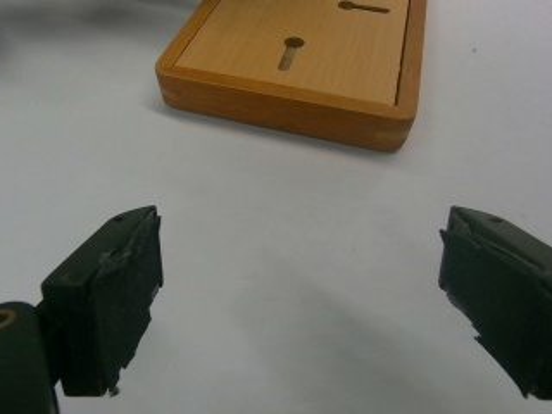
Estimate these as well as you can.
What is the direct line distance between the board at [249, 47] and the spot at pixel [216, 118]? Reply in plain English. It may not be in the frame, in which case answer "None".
Around 0.038 m, point to point.
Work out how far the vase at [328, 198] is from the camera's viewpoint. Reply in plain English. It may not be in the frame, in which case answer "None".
None
